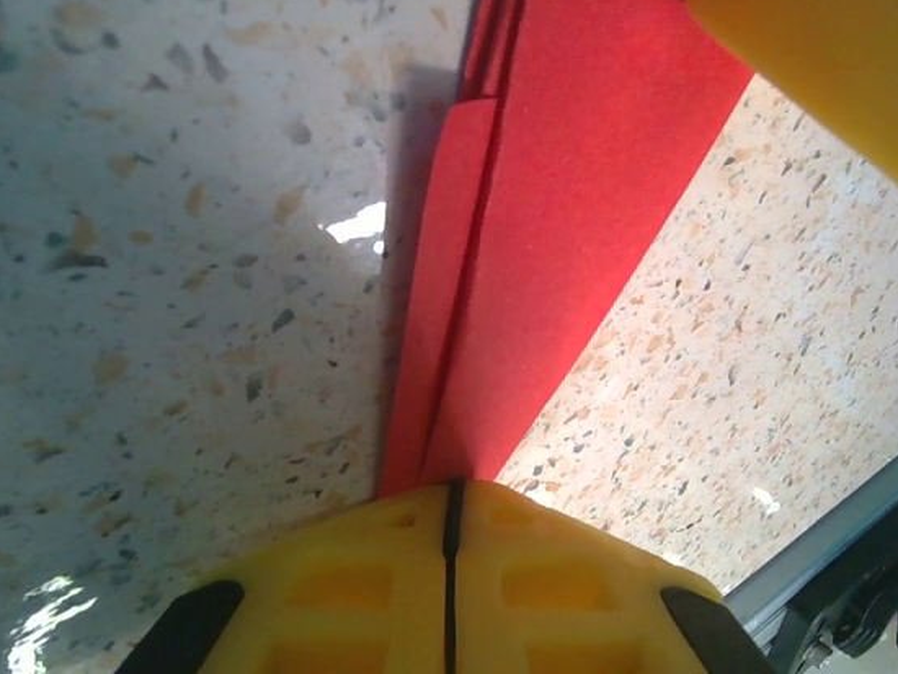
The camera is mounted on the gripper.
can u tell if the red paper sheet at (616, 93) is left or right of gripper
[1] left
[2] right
[2] right
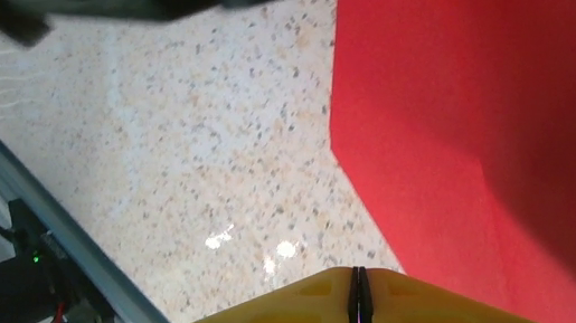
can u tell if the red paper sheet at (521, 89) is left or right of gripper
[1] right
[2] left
[1] right
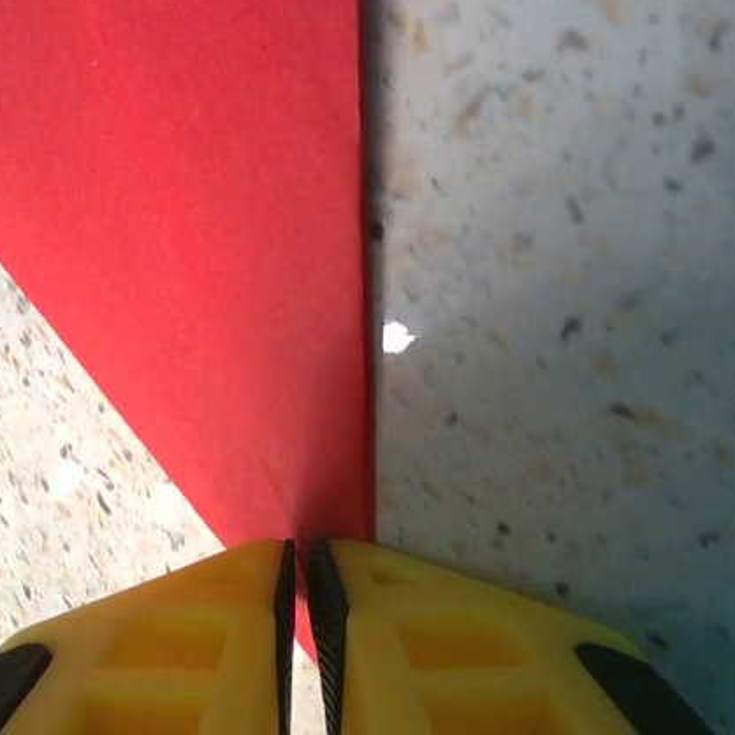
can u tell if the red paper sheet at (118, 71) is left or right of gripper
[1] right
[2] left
[2] left
